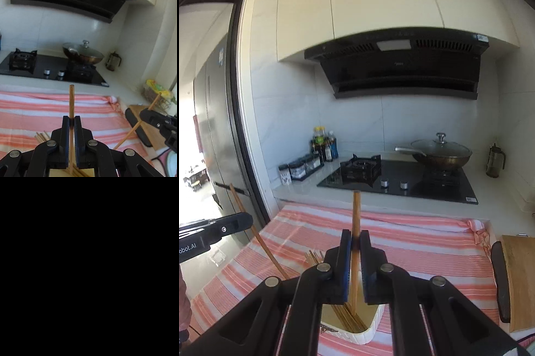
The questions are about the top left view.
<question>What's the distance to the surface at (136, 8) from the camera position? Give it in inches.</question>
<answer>It's about 34.1 inches away.</answer>
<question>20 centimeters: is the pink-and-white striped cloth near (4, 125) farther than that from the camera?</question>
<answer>Yes.</answer>
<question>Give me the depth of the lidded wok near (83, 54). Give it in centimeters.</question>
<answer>Maybe 71.6 centimeters.</answer>
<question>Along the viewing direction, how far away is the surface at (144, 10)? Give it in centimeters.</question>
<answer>78.5 centimeters from the camera.</answer>
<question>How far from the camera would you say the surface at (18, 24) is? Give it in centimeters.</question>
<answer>The camera is 77.5 centimeters from the surface at (18, 24).</answer>
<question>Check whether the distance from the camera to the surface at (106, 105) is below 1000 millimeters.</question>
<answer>Yes.</answer>
